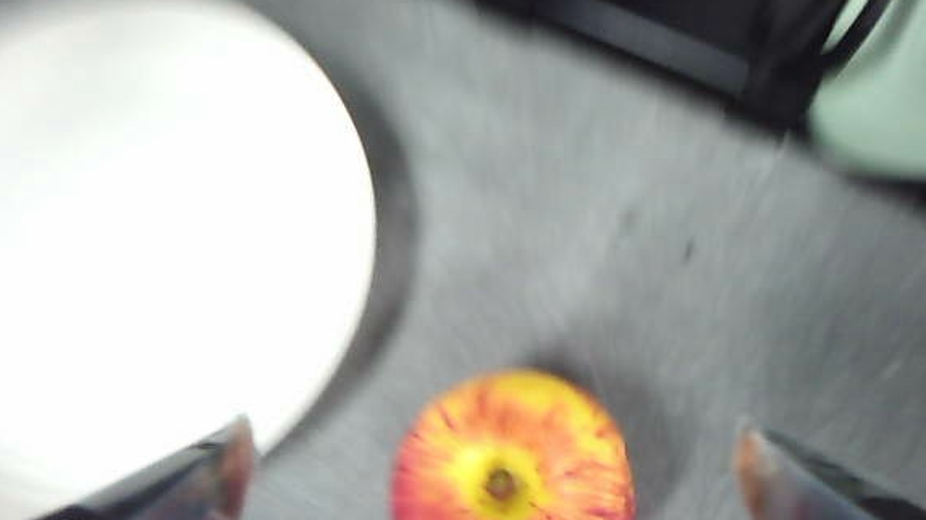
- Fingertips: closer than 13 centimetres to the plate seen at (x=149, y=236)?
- no
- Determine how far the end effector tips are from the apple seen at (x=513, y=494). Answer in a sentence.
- The apple seen at (x=513, y=494) is located 2.5 inches from the end effector's fingertips.
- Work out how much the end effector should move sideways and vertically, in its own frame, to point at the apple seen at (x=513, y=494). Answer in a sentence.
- The in-plane displacement from the gripper axis to the apple seen at (x=513, y=494) amounts to 0.1 inches right and 1.8 inches down.
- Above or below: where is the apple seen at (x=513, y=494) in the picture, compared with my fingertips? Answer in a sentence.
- In the picture, the apple seen at (x=513, y=494) is below the fingertips.
